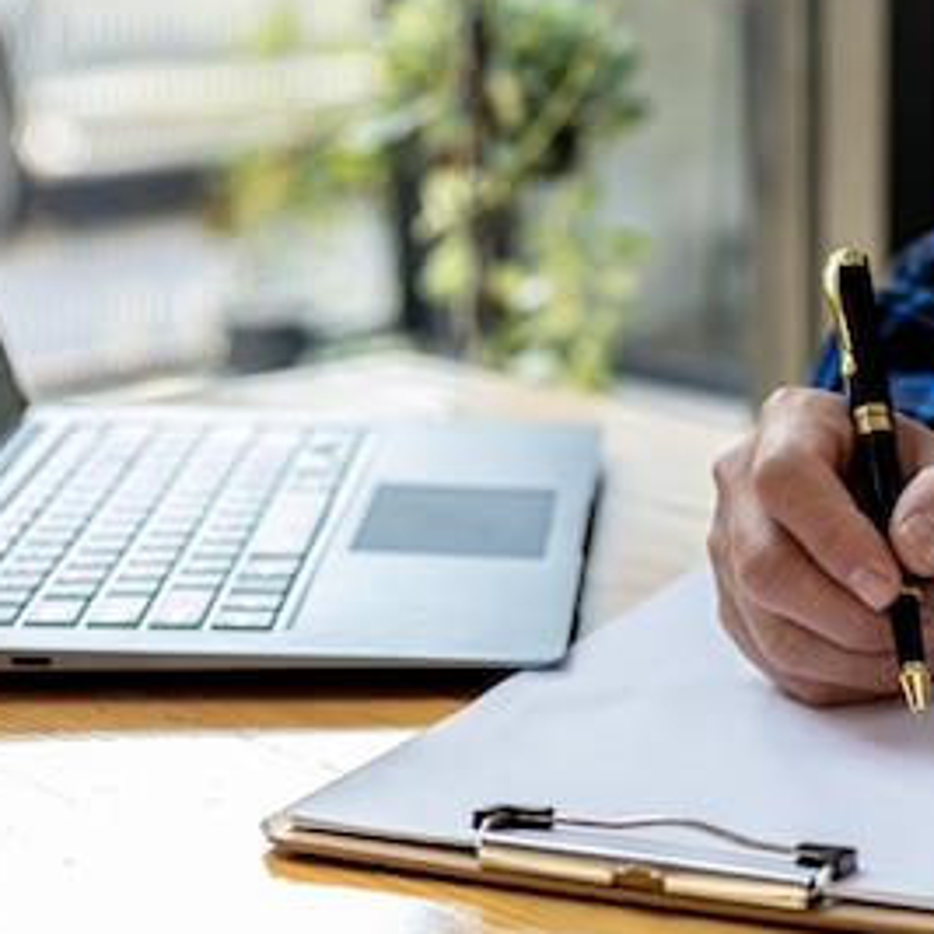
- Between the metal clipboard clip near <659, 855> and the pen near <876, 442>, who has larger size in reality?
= pen
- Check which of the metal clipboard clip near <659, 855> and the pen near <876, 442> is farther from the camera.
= pen
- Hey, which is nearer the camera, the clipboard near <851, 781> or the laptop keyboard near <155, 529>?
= clipboard
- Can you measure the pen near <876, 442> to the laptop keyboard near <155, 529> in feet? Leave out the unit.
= 0.9
